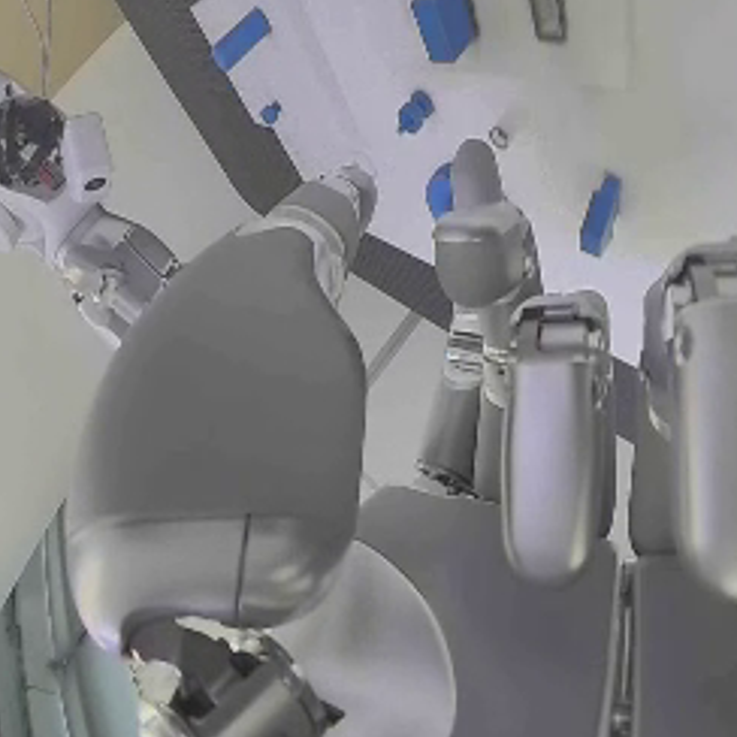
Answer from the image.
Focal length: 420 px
* **point (563, 137) z-depth:** 13.4 cm
* **viewer distance to point (270, 89):** 25.8 cm
* **point (511, 185) z-depth:** 17.9 cm
* **depth of point (388, 330):** 120.9 cm
* **distance to point (385, 472) minus distance to point (412, 203):** 79.8 cm
